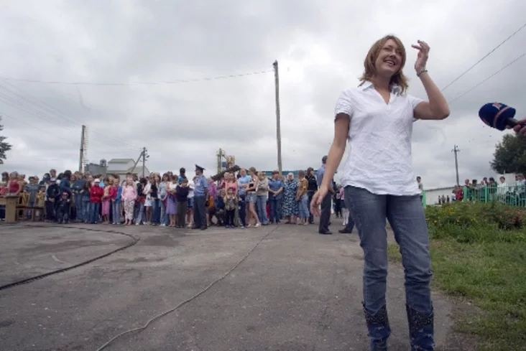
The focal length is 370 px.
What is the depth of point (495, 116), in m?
2.537
